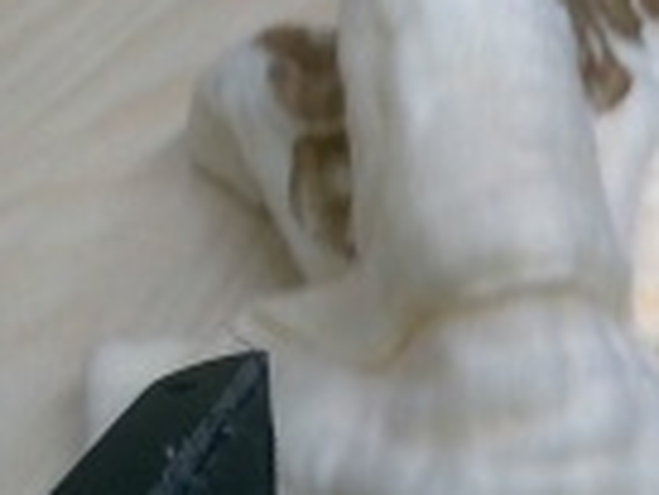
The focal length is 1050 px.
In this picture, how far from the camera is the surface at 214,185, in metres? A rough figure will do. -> 0.19
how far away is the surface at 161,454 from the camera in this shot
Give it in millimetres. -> 79
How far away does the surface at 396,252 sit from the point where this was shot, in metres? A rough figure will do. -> 0.13
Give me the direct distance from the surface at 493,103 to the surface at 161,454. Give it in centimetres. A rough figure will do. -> 6
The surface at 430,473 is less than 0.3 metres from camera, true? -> yes
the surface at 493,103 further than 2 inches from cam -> yes
